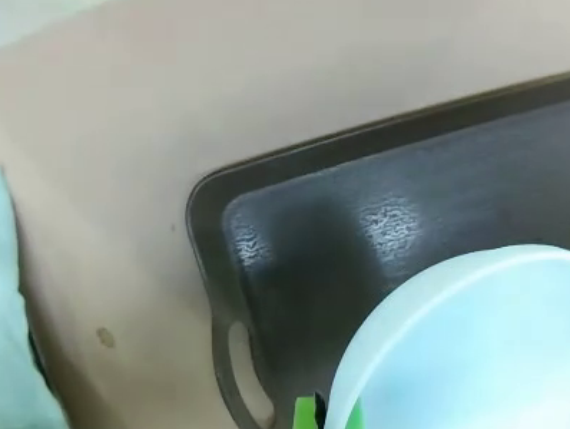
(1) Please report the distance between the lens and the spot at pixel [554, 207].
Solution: 33 cm
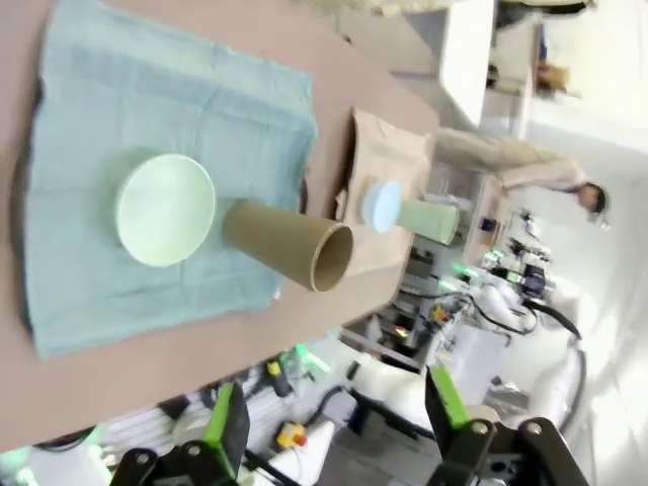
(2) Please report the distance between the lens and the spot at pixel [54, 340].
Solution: 32 cm
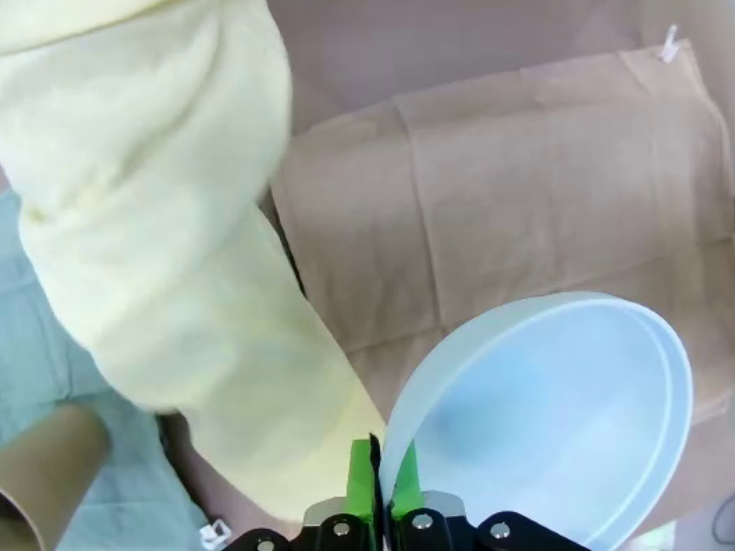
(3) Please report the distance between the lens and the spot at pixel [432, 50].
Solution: 37 cm
